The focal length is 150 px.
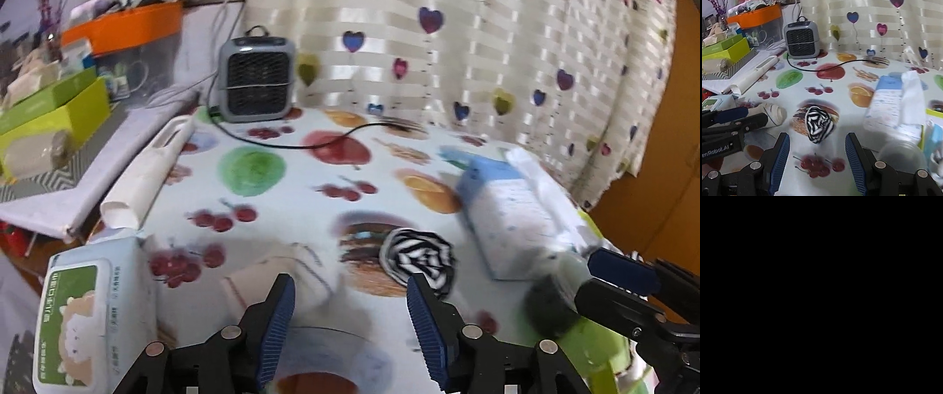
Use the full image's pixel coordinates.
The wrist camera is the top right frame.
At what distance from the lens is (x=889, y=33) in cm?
50.9

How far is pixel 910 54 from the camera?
529 millimetres

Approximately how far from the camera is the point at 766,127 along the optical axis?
0.289 meters

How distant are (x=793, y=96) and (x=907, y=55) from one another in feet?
1.655

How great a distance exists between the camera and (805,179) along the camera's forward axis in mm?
201

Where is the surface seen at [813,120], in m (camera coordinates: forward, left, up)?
(0.261, 0.017, -0.039)

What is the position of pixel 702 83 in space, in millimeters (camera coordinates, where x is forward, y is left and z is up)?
(517, 551, 68)

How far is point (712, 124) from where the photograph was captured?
0.174m

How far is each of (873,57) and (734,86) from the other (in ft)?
1.530

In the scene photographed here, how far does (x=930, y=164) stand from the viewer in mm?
138

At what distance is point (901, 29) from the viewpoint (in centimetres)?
49.3

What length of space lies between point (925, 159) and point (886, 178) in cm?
12.8

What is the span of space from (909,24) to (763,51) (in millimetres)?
675

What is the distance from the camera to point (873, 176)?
72mm

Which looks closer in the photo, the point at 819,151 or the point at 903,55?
the point at 819,151

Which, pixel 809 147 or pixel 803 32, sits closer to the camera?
pixel 809 147

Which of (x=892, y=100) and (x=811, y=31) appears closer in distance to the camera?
(x=892, y=100)
